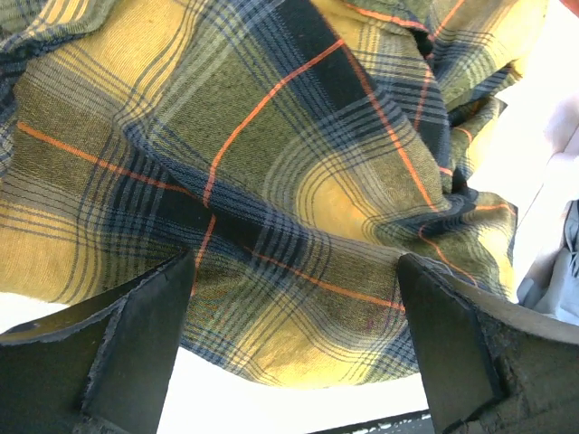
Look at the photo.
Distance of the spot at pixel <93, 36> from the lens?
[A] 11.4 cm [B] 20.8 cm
[A]

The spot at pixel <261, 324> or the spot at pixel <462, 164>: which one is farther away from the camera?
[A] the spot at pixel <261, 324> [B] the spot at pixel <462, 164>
[B]

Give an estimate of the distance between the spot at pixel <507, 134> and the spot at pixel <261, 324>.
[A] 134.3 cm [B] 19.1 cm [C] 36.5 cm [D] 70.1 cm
[C]

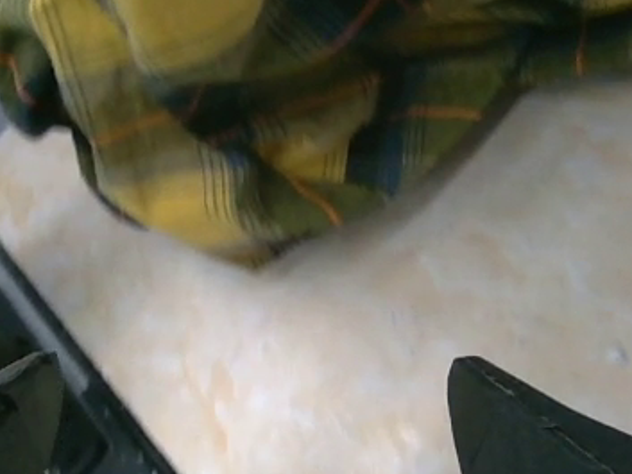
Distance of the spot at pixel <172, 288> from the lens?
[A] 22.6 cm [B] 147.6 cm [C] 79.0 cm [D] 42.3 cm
[D]

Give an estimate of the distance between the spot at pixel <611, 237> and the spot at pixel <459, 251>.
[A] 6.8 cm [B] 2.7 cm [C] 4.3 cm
[A]

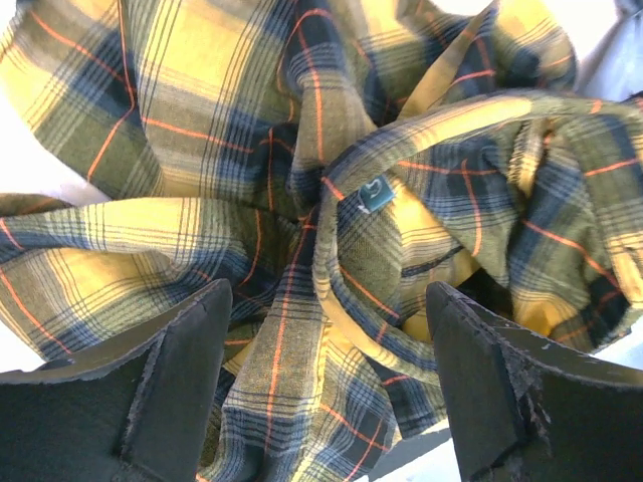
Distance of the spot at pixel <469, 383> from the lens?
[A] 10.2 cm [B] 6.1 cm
[A]

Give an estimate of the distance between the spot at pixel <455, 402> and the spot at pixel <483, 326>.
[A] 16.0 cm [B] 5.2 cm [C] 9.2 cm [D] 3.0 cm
[D]

